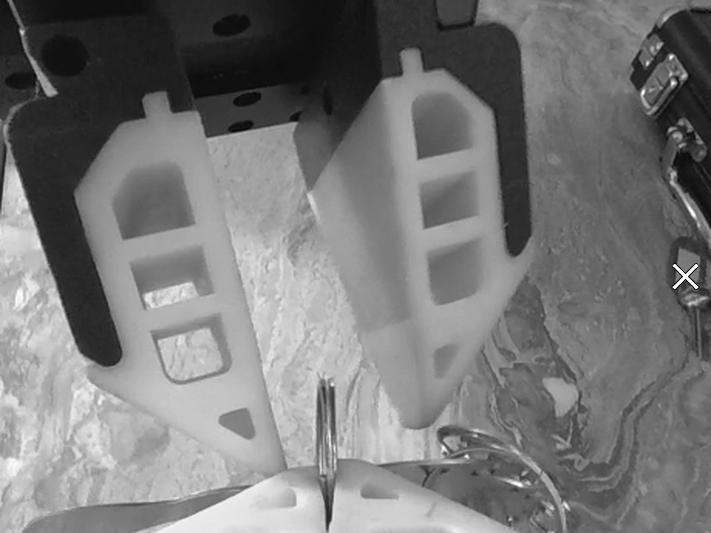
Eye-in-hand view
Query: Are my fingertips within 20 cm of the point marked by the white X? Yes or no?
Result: no
